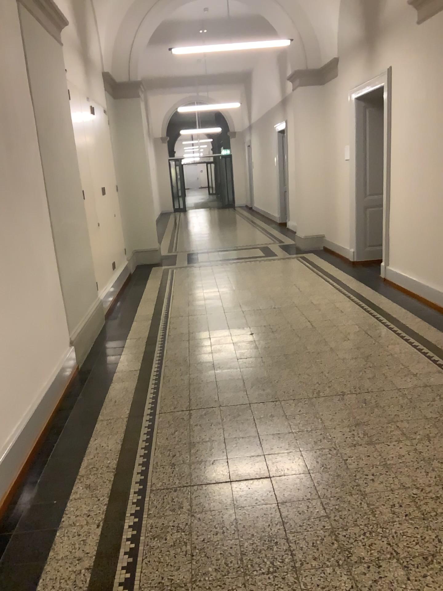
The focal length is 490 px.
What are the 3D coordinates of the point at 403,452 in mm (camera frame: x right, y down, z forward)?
(951, 848, 2553)

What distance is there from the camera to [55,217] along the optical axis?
388cm

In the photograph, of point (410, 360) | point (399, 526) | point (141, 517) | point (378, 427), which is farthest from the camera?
point (410, 360)

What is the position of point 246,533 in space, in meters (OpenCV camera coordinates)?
(0.11, 1.03, 2.08)

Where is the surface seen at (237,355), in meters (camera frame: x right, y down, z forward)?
(0.14, 0.54, 4.03)

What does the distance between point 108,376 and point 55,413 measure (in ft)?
2.11

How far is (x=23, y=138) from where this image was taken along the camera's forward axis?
10.2 ft

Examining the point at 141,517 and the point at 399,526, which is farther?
the point at 141,517

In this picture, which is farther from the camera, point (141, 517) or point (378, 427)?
point (378, 427)

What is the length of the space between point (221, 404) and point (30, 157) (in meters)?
2.04

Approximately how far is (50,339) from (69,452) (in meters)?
0.91

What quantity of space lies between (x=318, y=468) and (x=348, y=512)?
34 centimetres

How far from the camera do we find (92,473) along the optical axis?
8.52ft

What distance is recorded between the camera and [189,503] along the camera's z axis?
2293 mm

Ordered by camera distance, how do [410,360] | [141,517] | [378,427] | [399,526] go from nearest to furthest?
[399,526] < [141,517] < [378,427] < [410,360]

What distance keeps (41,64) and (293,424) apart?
10.8ft

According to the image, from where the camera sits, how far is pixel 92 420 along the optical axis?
10.3 ft

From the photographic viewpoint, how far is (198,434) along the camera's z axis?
2.90 m

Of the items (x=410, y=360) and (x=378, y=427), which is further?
(x=410, y=360)

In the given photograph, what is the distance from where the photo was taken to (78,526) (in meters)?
2.20

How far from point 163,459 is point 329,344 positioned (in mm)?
1981

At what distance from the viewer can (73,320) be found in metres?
4.25

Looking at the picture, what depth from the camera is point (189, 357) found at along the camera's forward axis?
4.06 metres
